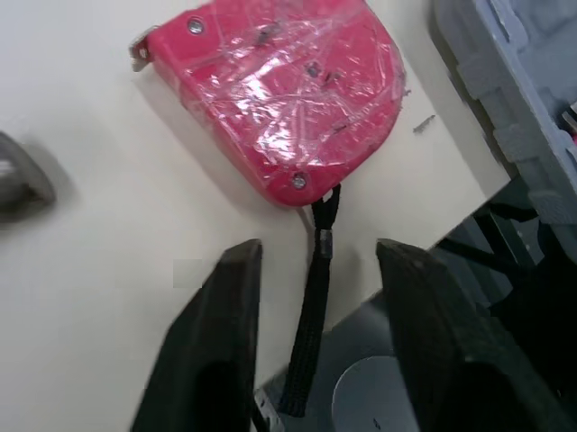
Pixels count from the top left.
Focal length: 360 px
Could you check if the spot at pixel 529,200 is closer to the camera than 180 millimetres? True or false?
True.
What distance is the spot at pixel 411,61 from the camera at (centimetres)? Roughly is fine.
Roughly 12 centimetres.
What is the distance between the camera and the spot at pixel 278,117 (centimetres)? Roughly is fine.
Roughly 9 centimetres.
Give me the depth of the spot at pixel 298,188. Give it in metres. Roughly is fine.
Roughly 0.09 metres.
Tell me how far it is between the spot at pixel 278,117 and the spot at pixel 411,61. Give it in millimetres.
Roughly 64 millimetres.
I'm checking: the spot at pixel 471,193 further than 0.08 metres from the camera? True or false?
True.
